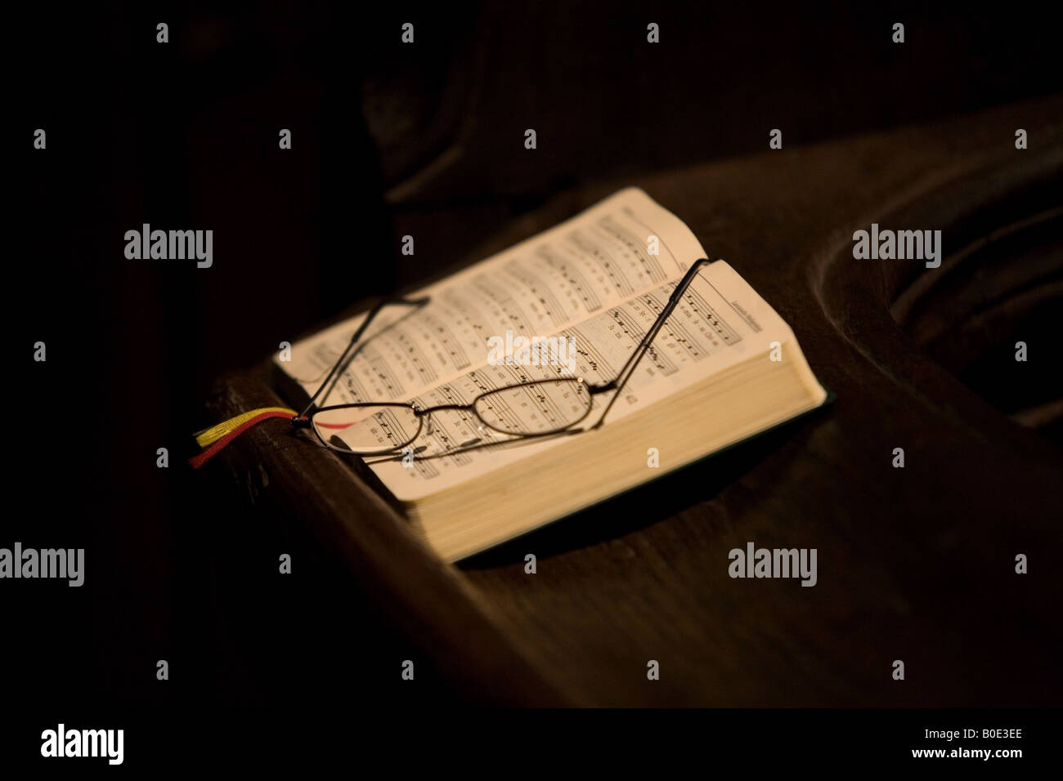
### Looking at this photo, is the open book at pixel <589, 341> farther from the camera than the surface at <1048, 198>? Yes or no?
No

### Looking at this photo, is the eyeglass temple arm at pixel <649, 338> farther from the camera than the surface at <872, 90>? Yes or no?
No

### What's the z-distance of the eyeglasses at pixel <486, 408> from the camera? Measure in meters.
Around 0.574 meters

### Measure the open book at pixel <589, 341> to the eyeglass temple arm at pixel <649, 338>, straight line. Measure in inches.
Around 1.1 inches

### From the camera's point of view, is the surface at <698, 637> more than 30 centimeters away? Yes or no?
Yes

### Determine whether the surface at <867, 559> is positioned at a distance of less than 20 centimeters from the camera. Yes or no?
No

